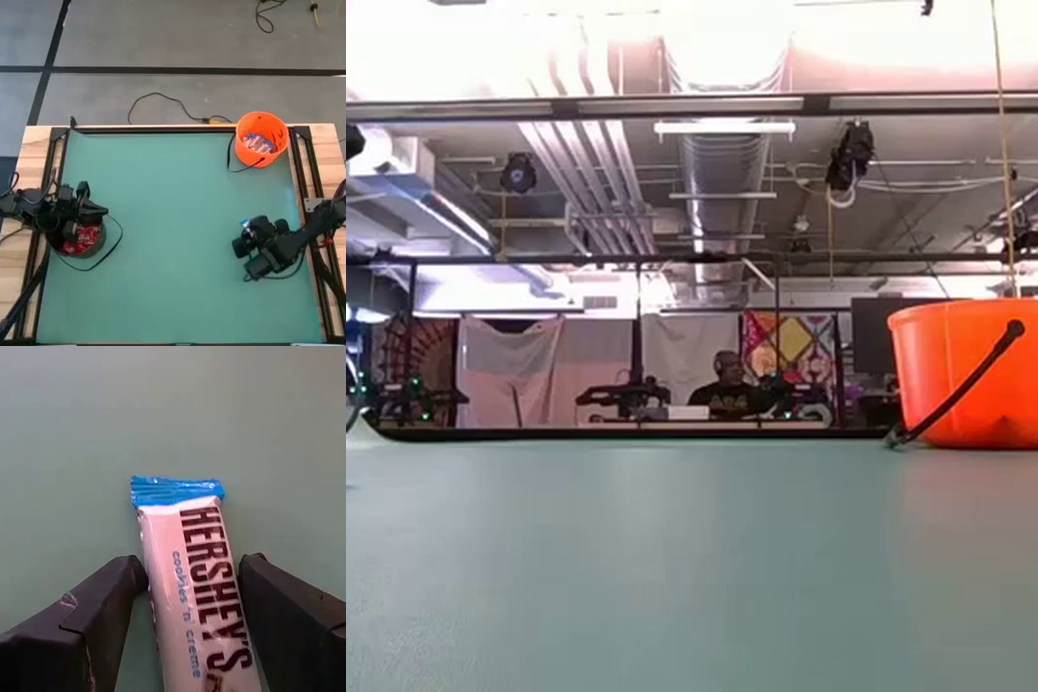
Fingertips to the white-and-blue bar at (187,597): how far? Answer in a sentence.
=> The white-and-blue bar at (187,597) is 0.4 in away.
